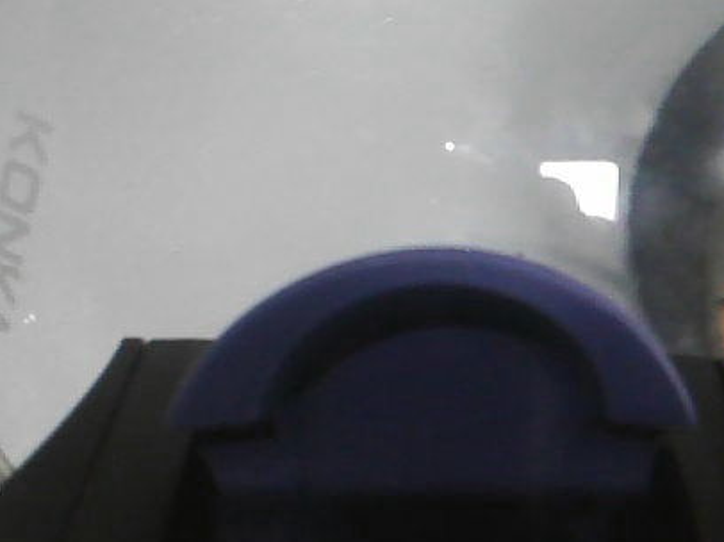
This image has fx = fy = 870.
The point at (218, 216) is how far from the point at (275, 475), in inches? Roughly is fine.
8 inches
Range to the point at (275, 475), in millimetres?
97 millimetres
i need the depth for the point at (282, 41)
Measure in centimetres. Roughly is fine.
28 centimetres
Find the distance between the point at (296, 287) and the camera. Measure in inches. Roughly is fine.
3 inches
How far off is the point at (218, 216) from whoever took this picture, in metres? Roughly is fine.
0.29 metres
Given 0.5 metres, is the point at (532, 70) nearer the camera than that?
yes
